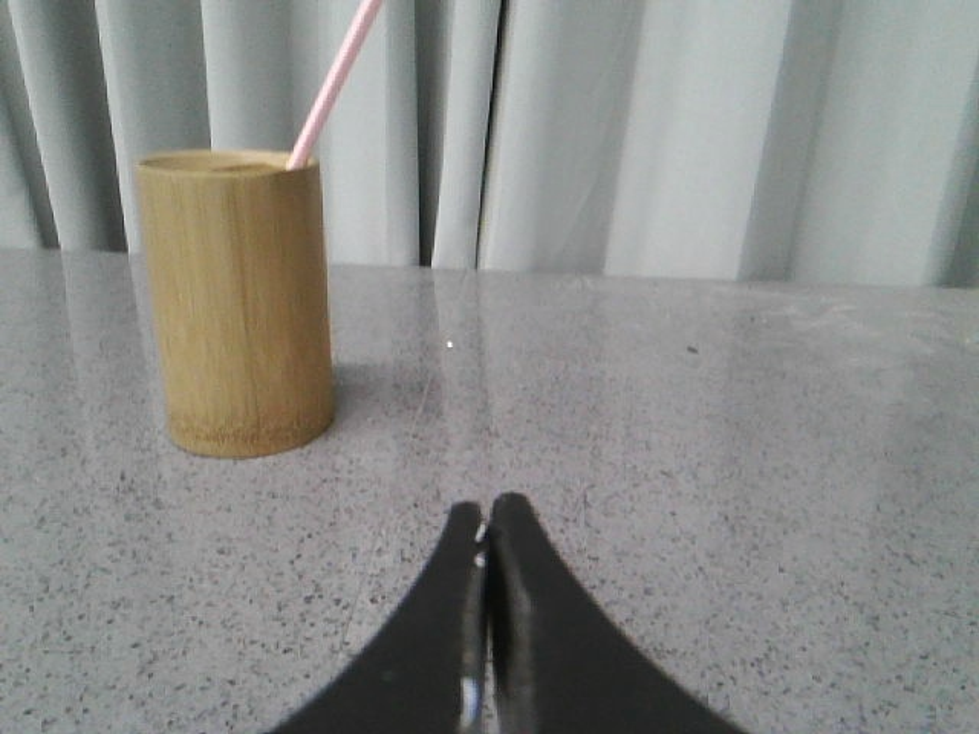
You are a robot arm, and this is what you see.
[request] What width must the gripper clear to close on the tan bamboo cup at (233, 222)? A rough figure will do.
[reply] 7 cm
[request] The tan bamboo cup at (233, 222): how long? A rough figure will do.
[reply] 15 cm
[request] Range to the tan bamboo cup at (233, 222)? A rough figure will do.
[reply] 31 cm
